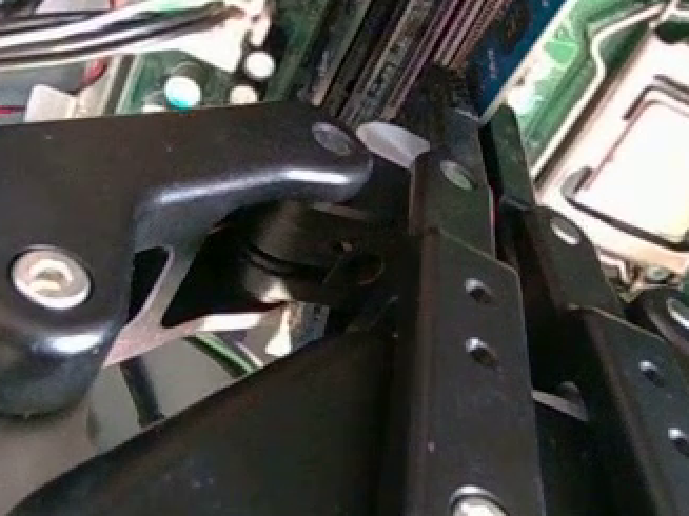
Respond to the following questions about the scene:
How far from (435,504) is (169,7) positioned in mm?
104

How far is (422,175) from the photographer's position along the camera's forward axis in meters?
0.126

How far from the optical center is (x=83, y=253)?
0.078 meters

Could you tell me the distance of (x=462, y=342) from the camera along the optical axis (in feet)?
0.286

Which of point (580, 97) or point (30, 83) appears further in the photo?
point (30, 83)

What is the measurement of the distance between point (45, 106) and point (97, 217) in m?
0.130

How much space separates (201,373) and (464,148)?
13.7 centimetres

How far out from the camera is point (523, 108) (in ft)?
0.614

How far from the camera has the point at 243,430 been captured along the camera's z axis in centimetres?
7.4

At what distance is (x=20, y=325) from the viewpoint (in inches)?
2.73

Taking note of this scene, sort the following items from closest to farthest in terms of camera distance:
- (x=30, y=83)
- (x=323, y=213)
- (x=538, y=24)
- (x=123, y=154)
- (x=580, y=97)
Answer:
(x=123, y=154)
(x=323, y=213)
(x=538, y=24)
(x=580, y=97)
(x=30, y=83)

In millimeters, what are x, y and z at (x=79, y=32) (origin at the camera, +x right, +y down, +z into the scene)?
(-42, -36, 133)

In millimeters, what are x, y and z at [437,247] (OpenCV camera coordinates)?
(11, -1, 100)

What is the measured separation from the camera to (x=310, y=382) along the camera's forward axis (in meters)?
0.083

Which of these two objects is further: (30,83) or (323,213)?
(30,83)

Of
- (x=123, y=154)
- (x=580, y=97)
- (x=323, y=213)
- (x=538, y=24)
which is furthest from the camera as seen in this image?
(x=580, y=97)

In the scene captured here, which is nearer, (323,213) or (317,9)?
(323,213)

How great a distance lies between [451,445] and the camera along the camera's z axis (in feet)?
0.241

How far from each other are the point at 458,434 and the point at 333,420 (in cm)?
1.2

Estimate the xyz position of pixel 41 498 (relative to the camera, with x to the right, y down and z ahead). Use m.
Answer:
(-0.022, 0.017, 0.064)

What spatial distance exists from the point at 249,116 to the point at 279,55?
6.7cm

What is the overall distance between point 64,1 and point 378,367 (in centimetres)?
14.2

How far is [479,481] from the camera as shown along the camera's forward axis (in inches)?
2.80
